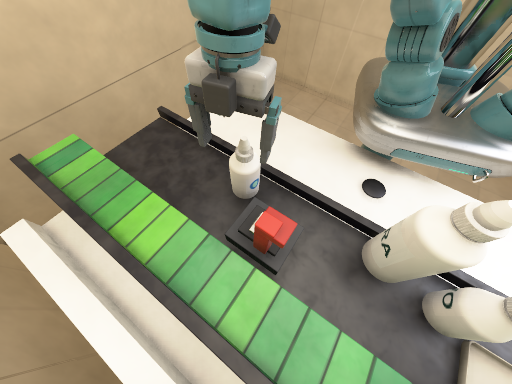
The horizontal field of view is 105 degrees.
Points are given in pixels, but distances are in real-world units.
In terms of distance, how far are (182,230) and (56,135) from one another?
50.10 inches

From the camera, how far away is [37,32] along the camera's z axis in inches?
33.84

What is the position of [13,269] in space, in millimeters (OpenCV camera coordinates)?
(-1211, 387, 992)

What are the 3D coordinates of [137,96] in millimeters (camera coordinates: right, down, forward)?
(-805, -649, 1350)

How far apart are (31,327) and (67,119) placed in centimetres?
99.7

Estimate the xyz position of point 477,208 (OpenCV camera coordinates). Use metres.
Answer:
(0.267, 0.020, 0.239)

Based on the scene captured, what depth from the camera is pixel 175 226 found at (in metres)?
0.360

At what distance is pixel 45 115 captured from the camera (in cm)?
101.5

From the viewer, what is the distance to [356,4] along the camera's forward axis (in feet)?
5.116

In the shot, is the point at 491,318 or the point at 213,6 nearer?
the point at 213,6

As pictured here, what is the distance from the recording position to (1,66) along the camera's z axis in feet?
2.711

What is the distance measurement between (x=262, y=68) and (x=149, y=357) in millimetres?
483

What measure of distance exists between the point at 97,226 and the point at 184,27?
1.606m

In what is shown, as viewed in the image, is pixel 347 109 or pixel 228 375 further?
pixel 347 109

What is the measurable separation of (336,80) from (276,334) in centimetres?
234.7

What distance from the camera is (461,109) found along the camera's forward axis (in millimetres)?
545

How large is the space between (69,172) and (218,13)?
0.451 m

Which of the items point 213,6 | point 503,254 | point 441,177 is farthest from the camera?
point 441,177

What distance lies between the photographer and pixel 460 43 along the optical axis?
58.3cm

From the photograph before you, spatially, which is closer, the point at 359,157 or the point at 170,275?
the point at 170,275

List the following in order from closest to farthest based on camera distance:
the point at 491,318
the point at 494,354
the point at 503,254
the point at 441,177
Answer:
the point at 491,318, the point at 494,354, the point at 503,254, the point at 441,177

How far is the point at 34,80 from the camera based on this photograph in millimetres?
923

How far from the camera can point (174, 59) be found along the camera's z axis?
1.435 m
